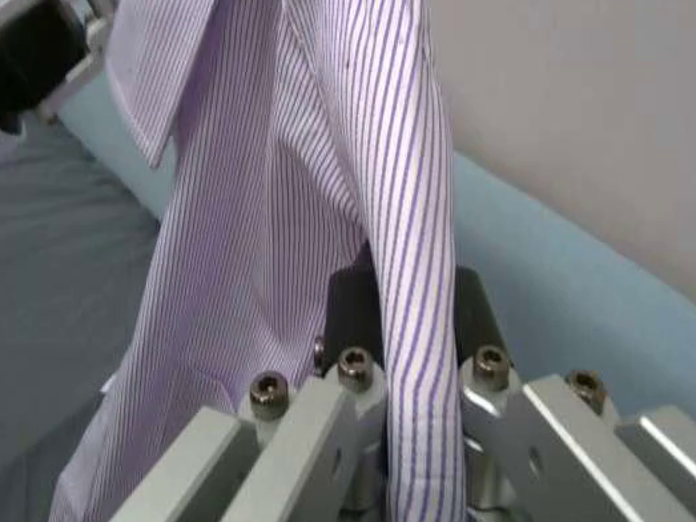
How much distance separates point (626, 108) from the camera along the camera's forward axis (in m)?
0.47

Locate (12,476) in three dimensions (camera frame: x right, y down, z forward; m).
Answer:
(-0.457, 0.220, 0.586)

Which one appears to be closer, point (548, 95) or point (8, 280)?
point (548, 95)

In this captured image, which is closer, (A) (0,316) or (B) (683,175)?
(B) (683,175)

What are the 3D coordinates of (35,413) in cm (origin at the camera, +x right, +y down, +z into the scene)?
(-47.3, 17.3, 65.1)

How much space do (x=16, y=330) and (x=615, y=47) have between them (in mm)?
935

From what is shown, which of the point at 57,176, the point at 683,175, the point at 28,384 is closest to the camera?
the point at 683,175

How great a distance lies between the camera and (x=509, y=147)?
0.57 m

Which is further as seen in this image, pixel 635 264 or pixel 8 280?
pixel 8 280

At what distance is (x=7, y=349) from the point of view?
0.71m

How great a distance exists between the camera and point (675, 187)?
461mm

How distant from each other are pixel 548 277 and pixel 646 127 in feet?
0.53

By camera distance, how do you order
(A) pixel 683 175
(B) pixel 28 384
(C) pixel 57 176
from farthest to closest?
(C) pixel 57 176 > (B) pixel 28 384 > (A) pixel 683 175

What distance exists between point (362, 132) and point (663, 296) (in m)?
0.53

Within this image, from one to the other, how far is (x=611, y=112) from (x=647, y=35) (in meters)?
0.07

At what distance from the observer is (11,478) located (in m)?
0.58

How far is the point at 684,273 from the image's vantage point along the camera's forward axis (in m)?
0.48

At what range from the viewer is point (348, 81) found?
0.11 m

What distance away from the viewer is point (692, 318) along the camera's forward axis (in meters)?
0.48

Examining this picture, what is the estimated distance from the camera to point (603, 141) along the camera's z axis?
49.4cm

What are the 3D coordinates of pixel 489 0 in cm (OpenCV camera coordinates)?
(17.4, -24.0, 52.7)

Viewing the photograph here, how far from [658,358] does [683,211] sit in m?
0.12

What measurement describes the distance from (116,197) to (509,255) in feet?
3.06
